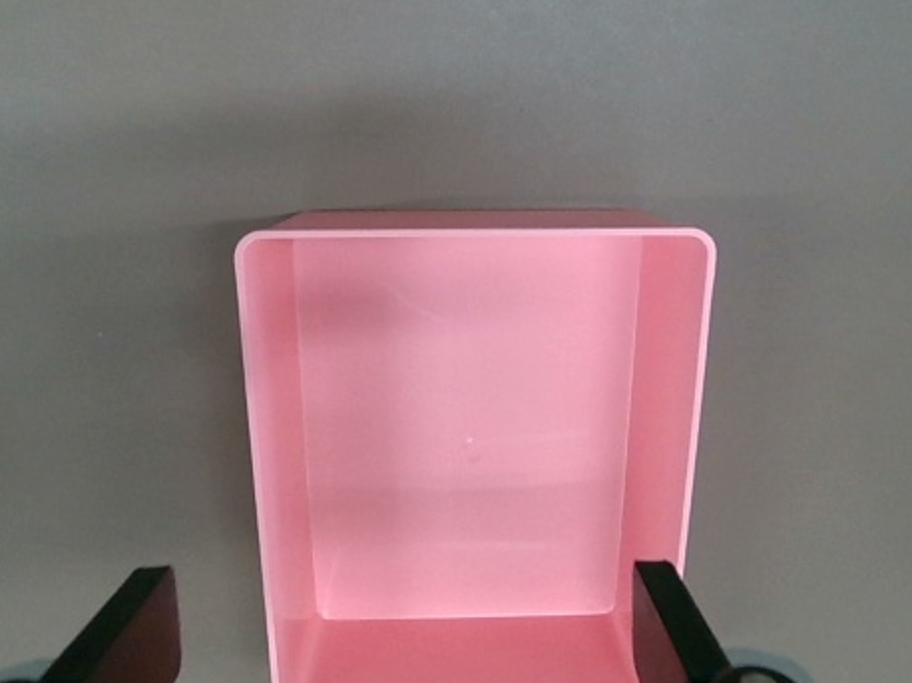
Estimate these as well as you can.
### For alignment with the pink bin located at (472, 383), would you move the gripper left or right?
right

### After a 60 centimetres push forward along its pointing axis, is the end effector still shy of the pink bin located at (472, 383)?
no

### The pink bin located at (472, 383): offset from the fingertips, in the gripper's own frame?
right 2.5 centimetres, then down 3.8 centimetres, then forward 34.2 centimetres

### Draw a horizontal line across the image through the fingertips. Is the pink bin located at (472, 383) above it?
yes

